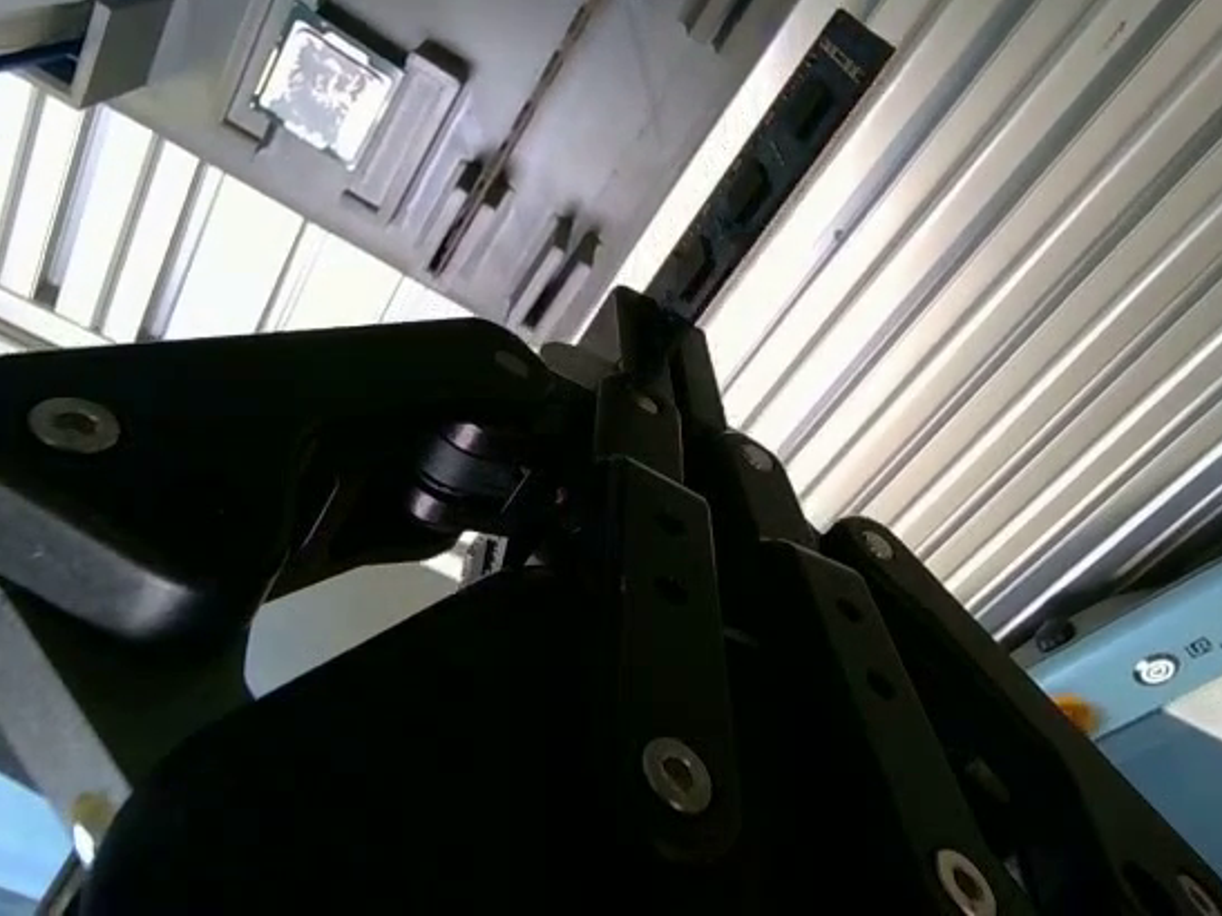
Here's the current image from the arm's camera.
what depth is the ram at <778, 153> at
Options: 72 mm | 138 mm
138 mm
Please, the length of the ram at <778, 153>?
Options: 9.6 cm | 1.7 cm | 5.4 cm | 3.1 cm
5.4 cm
